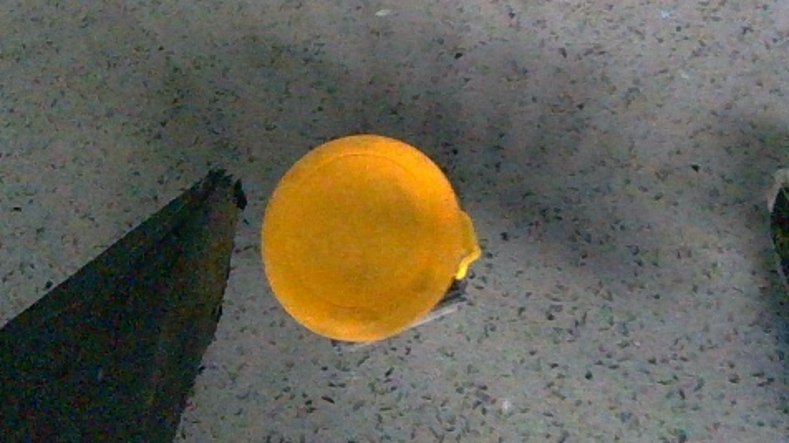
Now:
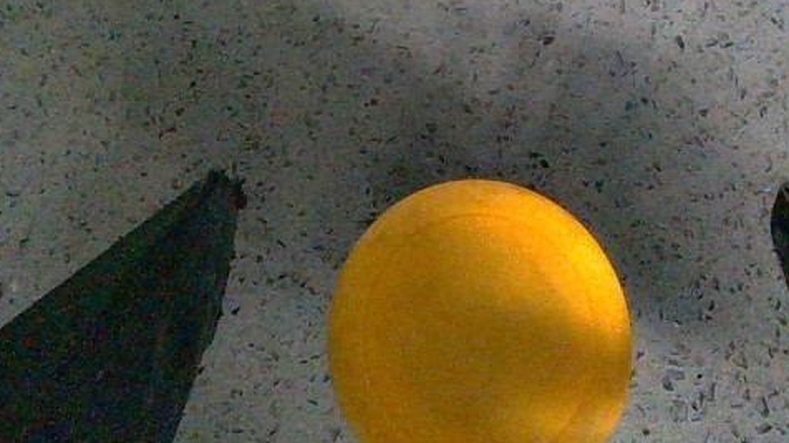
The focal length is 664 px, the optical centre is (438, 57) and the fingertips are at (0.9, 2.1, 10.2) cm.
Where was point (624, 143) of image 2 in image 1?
[518, 133]
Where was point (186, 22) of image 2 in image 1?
[168, 52]
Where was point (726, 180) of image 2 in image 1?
[598, 157]
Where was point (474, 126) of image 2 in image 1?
[400, 124]
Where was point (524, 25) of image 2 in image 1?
[439, 44]
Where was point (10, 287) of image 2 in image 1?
[30, 266]
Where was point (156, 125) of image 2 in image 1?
[145, 134]
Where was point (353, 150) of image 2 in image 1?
[304, 147]
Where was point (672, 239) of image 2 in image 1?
[554, 205]
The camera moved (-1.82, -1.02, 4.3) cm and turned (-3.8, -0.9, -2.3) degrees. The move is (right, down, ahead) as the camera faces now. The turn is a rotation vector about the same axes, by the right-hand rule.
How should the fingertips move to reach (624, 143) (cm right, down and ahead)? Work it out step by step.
In image 1: (518, 133)
Lens distortion: small
With the camera's turn undone = (518, 133) rotated by (3.8, 0.9, 2.3) degrees = (526, 92)
Disparity in x = 526 − 624 = -98 px
Pixels from centre = 526 − 438 = 88 px
Depth = (focal length × move right − pixels from centre × move ahead) ÷ disparity = (664 × (-1.82) − 88 × 4.3) ÷ (-98) = (-1208.48 − 378.4) ÷ (-98) = -1586.88 ÷ (-98) = 16.2 cm
Right of the camera = (x − centre x) × depth ÷ focal length = (624 − 438) × 16.2 ÷ 664 = 4.5 cm
Down from the camera = (y − centre y) × depth ÷ focal length = (143 − 57) × 16.2 ÷ 664 = 2.1 cm
Offset = (right, down, depth) − fingertips = (4.5, 2.1, 16.2) − (0.9, 2.1, 10.2) = (3.6, 0.0, 6.0) cm
Would closing now pinch that exact spot? no
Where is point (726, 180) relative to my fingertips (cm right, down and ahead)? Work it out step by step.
In image 1: (598, 157)
Lens distortion: small
With the camera's turn undone = (598, 157) rotated by (3.8, 0.9, 2.3) degrees = (604, 119)
Disparity in x = 604 − 726 = -122 px
Pixels from centre = 604 − 438 = 166 px
Depth = (focal length × move right − pixels from centre × move ahead) ÷ disparity = (664 × (-1.82) − 166 × 4.3) ÷ (-122) = (-1208.48 − 713.8) ÷ (-122) = -1922.28 ÷ (-122) = 15.8 cm
Right of the camera = (x − centre x) × depth ÷ focal length = (726 − 438) × 15.8 ÷ 664 = 6.9 cm
Down from the camera = (y − centre y) × depth ÷ focal length = (180 − 57) × 15.8 ÷ 664 = 2.9 cm
Offset = (right, down, depth) − fingertips = (6.9, 2.9, 15.8) − (0.9, 2.1, 10.2) = (6.0, 0.8, 5.6) cm
Would closing now pinch that exact spot? no
